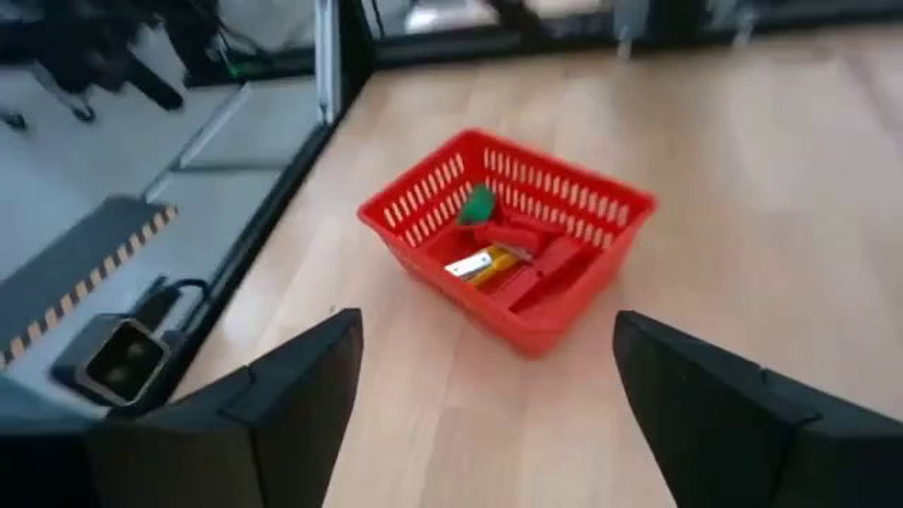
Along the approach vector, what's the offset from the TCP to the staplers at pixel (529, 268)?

~18.8 cm

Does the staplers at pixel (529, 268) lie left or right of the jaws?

Right

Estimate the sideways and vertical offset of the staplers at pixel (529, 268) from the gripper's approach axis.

Right by 4.2 cm, then down by 6.1 cm

